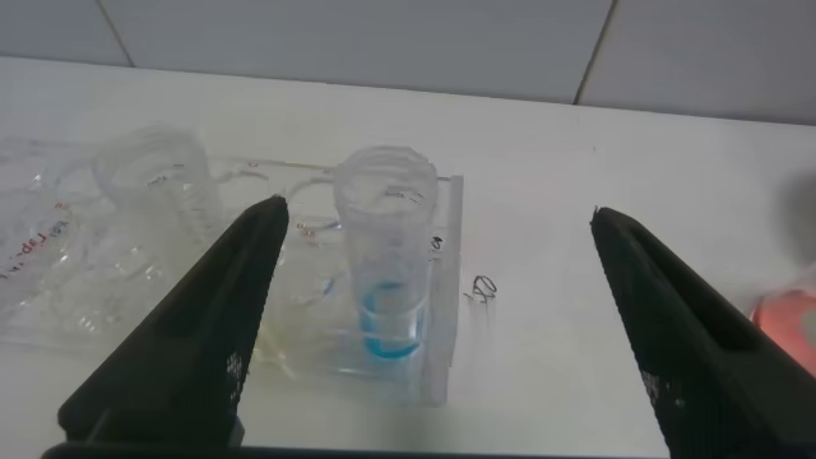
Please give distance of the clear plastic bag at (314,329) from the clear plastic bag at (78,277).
0.138m
